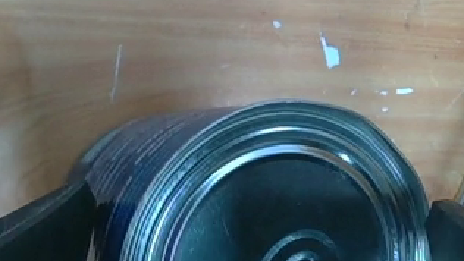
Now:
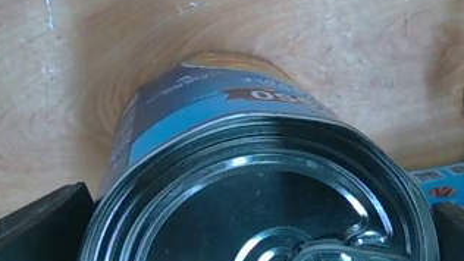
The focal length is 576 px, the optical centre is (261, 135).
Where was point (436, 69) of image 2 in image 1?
hidden
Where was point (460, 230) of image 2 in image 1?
on the gripper
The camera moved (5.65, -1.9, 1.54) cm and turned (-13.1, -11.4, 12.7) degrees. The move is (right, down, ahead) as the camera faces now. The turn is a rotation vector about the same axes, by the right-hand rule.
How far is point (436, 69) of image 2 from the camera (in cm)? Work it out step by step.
In image 1: hidden, so can't triangulate
Depth ≈ 24.3 cm
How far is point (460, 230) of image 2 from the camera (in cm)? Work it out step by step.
In image 1: it moves with the camera, so can't triangulate
Depth ≈ 12.6 cm
